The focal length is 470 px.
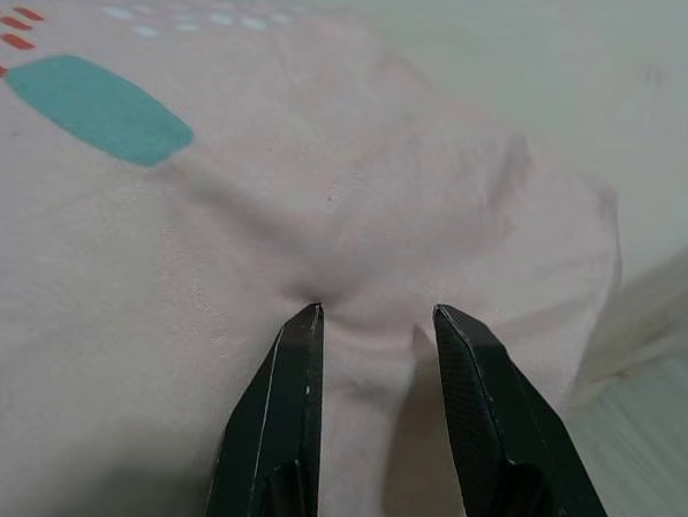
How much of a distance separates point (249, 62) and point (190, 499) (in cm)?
11.2

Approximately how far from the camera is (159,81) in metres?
0.117

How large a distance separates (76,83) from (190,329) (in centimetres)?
6.6

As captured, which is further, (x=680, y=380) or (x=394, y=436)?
(x=680, y=380)

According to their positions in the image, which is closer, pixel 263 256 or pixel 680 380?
pixel 263 256

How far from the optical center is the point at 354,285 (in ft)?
0.373

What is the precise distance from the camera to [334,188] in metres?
0.119

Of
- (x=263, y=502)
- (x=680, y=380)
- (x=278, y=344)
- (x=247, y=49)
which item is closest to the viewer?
(x=263, y=502)

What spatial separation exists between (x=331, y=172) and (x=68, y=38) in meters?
0.075

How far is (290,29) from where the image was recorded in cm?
15.6

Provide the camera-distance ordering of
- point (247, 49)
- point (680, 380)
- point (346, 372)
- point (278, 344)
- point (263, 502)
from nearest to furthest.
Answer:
point (263, 502) → point (278, 344) → point (346, 372) → point (247, 49) → point (680, 380)

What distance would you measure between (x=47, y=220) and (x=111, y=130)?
2.6 centimetres

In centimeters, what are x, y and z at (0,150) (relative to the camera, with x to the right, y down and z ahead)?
(-7.1, -2.2, 9.6)

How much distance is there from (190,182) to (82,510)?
6.6cm

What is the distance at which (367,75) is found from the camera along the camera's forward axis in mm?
154

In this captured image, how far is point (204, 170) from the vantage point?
10.6cm

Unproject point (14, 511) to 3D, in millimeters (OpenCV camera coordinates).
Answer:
(-51, 40, 72)

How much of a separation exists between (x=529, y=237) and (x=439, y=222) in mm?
35

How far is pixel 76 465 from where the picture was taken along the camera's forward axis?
0.253 ft

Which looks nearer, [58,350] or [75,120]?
[58,350]

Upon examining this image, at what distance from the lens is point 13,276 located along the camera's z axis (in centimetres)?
8.5

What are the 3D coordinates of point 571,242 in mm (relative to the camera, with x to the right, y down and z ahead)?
(73, -5, 150)

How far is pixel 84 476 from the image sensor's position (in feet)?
0.253
